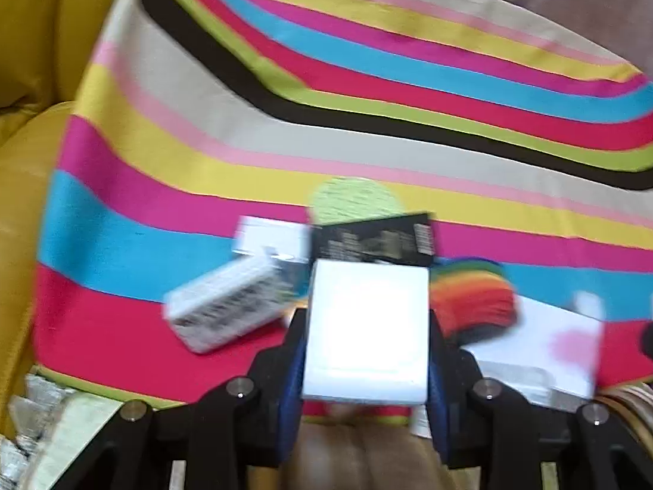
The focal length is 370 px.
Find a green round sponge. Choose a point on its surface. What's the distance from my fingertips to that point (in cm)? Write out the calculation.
Where the fingertips would meet: at (364, 320), depth ≈ 13.1 cm
Green round sponge: at (355, 203), depth ≈ 29.5 cm
Forward = object depth - fingertip depth = 29.5 - 13.1 = 16.4 cm
Right of the fingertips ≈ -0.8 cm
Down from the fingertips ≈ -5.2 cm
Distance = sqrt(forward^2 + right^2 + down^2) = sqrt(16.4^2 + (-0.8)^2 + (-5.2)^2) = 17.2 cm
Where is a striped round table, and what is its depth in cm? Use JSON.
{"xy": [420, 137], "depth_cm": 41.7}
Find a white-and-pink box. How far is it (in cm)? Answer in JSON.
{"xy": [540, 352], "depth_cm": 20.0}
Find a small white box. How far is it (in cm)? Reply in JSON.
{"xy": [367, 328], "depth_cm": 9.3}
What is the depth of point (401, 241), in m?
0.236
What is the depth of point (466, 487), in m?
0.133
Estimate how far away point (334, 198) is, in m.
0.294
